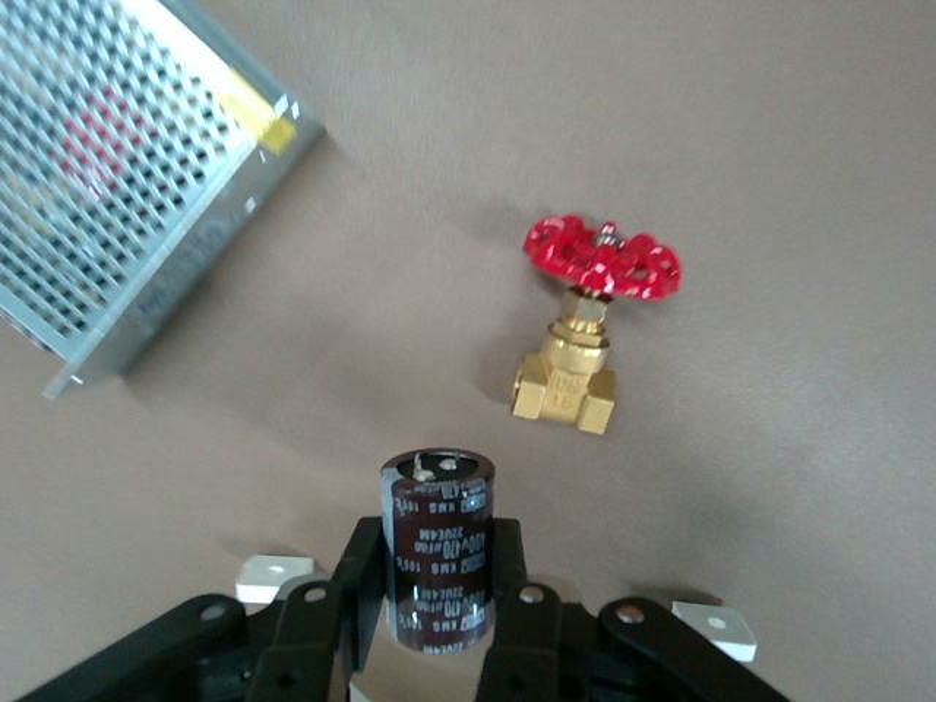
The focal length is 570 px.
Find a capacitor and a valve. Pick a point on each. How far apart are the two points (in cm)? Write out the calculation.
Capacitor: at (439, 547), depth: about 13.7 cm
Valve: at (566, 388), depth: about 20.0 cm
Difference in the image plane: about 5.4 cm
Depth difference = 20.0 - 13.7 = 6.3 cm
Total distance = sqrt(difference in the image plane^2 + depth difference^2) = sqrt(5.4^2 + 6.3^2) = 8.3 cm
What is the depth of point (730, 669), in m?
0.09
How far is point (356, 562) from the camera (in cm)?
13.5
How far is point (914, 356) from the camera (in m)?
0.22
